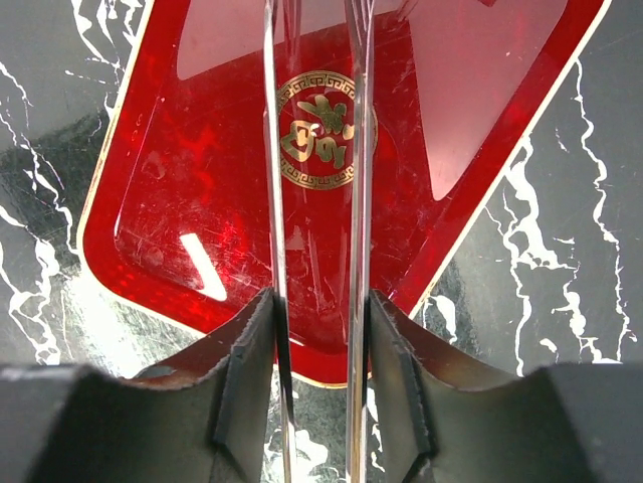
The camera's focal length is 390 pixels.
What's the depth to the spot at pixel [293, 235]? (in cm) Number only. 20.6
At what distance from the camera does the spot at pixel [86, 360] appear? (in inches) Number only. 9.3
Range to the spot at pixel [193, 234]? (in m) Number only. 0.209
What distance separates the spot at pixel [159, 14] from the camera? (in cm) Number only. 16.5
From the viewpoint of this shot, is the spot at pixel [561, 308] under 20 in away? yes
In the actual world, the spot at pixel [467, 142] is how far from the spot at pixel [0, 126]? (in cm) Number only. 23.1
